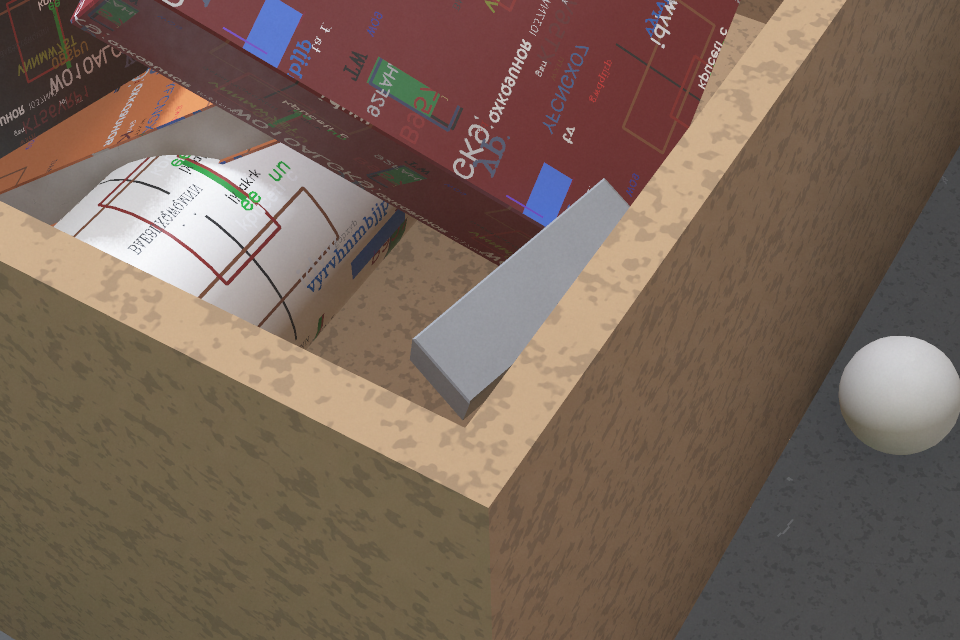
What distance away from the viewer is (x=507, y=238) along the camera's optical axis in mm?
447

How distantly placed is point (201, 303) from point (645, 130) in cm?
20.2

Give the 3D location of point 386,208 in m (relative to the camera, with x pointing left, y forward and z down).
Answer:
(0.032, 0.514, -0.038)

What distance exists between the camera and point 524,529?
0.878 ft

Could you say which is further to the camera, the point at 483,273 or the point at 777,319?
the point at 483,273

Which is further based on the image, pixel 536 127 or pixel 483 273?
pixel 483 273

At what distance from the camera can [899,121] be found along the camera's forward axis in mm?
450

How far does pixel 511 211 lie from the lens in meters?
0.42

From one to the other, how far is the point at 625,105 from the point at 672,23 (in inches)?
1.20

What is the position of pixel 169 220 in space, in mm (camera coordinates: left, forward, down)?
(96, 465, -31)

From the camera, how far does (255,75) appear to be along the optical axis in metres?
0.40

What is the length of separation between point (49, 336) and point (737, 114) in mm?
142

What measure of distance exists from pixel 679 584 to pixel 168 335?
0.22 m

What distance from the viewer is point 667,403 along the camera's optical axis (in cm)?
32.8

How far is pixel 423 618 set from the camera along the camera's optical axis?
28.9 centimetres

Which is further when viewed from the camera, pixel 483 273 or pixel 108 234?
pixel 483 273

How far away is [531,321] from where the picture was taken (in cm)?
39.1

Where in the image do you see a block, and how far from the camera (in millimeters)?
(512, 303), 391 millimeters
